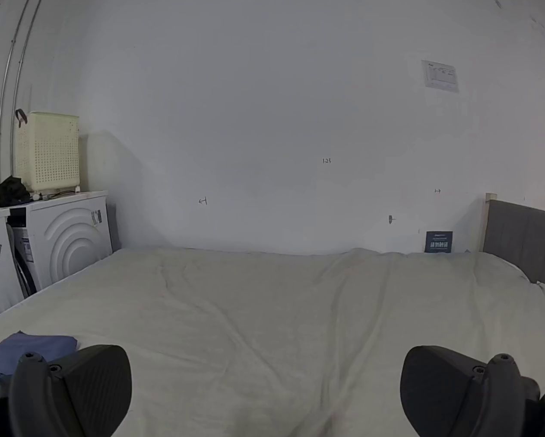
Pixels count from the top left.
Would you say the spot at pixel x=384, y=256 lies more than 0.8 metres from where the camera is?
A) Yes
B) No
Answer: A
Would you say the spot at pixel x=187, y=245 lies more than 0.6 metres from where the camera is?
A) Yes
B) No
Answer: A
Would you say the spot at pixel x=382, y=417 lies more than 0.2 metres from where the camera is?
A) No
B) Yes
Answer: B
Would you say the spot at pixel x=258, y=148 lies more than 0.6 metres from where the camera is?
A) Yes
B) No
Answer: A
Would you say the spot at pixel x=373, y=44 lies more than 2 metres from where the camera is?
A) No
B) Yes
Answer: A
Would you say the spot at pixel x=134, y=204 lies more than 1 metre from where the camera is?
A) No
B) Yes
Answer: B
